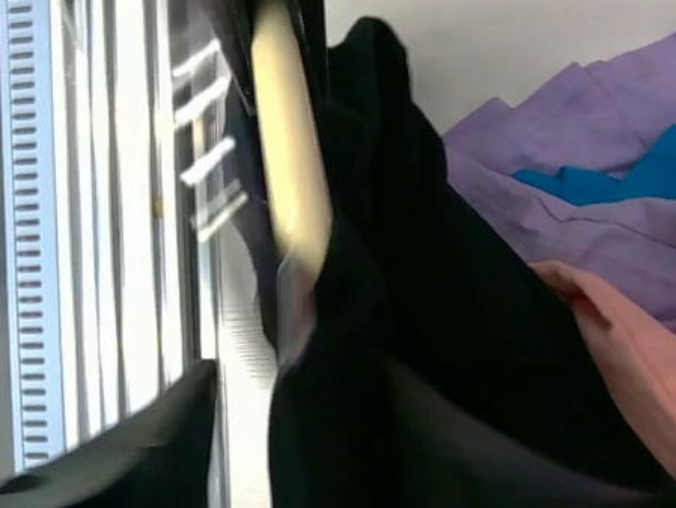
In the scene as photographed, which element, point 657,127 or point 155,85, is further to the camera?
point 155,85

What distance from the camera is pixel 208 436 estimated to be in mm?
129

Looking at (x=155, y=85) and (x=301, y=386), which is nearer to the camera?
(x=301, y=386)

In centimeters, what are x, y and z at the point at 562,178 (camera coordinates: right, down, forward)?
(13.6, -4.5, 37.1)

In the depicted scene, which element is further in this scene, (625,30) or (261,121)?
(625,30)

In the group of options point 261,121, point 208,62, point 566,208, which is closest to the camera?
point 261,121

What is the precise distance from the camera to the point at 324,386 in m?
0.119

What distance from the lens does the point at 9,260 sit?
410mm

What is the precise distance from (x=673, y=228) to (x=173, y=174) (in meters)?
0.300

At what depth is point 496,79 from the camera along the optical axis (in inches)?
15.60

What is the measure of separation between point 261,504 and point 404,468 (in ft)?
1.024

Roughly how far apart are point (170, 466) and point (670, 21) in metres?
0.421

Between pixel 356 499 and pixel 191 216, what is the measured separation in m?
0.315

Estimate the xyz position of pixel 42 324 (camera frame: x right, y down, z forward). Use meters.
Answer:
(-0.211, 0.050, 0.406)

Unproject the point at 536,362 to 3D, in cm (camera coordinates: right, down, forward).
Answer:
(9.8, 5.4, 29.2)

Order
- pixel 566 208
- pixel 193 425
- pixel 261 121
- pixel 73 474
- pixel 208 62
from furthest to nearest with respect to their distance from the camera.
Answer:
pixel 208 62 → pixel 566 208 → pixel 261 121 → pixel 193 425 → pixel 73 474

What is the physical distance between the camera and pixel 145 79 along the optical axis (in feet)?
1.353

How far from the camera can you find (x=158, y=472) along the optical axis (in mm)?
86

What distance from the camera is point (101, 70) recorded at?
1.361 ft

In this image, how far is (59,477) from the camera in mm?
74

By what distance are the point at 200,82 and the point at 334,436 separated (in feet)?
1.127

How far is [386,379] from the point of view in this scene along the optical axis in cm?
13.1

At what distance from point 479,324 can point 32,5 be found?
38.1cm
